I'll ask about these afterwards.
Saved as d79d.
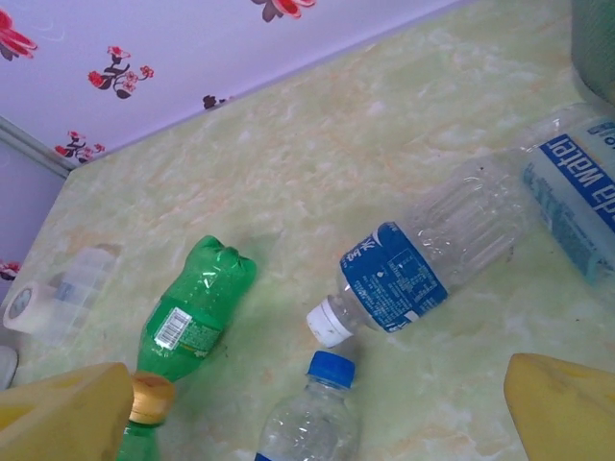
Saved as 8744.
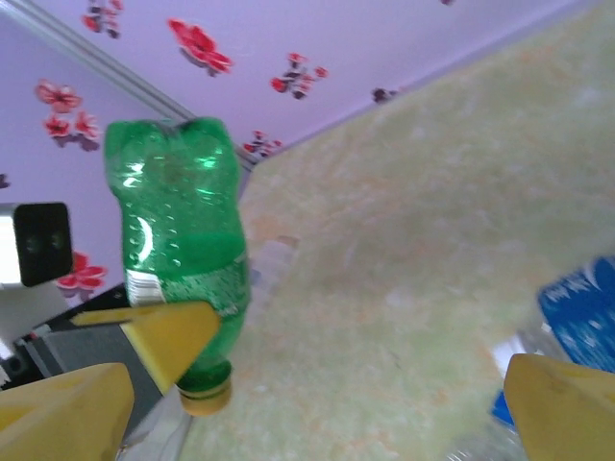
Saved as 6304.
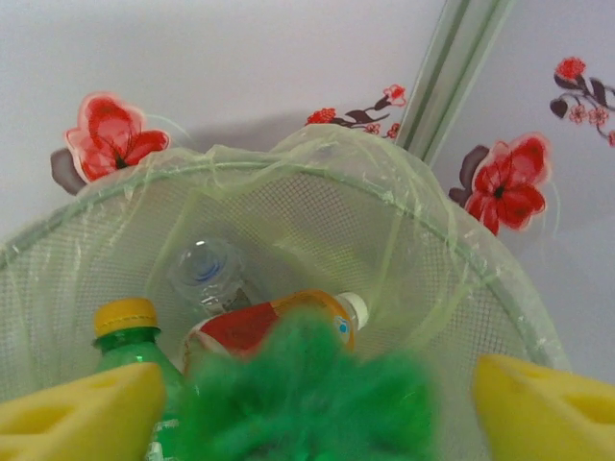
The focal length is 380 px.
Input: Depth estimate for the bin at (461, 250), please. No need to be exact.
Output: ~20 centimetres.
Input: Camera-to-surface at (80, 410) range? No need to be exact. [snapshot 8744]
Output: ~8 centimetres.
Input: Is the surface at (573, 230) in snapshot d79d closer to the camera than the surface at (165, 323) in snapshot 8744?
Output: Nope.
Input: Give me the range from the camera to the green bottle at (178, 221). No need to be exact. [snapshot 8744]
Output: ~17 centimetres.
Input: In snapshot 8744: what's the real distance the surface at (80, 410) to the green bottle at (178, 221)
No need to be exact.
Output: ~10 centimetres.
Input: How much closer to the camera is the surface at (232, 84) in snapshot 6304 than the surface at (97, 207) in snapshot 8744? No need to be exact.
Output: 43 centimetres.
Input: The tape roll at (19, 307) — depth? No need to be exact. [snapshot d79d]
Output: ~49 centimetres.
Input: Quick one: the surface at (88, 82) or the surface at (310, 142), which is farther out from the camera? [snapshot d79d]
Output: The surface at (88, 82).
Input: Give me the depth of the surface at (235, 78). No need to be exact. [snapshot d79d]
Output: ~57 centimetres.
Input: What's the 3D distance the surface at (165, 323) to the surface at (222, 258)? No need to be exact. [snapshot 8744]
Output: ~4 centimetres.
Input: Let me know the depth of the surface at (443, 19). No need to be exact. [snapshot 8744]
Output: ~46 centimetres.
